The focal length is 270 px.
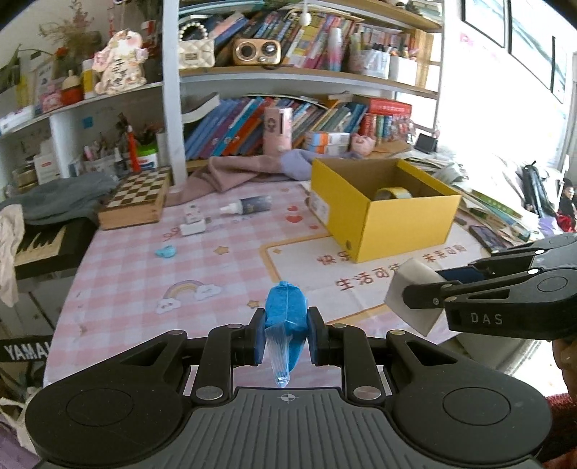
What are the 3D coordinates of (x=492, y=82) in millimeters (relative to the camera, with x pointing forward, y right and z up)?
(1143, 1349, 1109)

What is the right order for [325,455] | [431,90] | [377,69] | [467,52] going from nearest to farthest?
[325,455] < [377,69] < [431,90] < [467,52]

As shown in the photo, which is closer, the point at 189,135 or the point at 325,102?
the point at 189,135

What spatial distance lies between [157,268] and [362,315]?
1.124 feet

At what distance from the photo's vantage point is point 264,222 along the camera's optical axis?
561 mm

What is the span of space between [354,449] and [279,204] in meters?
0.611

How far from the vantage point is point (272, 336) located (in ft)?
0.421

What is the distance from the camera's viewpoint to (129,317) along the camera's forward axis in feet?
1.090

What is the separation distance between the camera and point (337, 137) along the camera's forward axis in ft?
2.767

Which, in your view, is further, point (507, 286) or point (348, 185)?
point (348, 185)

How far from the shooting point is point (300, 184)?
0.739 meters

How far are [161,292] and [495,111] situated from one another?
83.64 inches

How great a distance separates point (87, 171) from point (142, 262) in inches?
24.08

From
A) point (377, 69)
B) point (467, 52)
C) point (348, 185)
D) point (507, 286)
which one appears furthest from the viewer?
point (467, 52)

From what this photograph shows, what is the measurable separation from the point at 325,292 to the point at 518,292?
312 millimetres

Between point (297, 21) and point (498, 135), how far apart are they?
1.685 meters

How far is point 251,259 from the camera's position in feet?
1.494

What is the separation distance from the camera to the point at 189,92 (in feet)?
2.695

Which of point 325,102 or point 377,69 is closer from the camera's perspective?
point 377,69

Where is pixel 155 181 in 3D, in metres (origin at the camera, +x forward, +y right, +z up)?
(0.631, -0.352, 0.179)

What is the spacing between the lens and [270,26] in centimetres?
61.7

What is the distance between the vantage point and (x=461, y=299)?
124mm

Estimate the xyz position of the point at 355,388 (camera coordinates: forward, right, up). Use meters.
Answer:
(0.062, 0.017, -0.036)
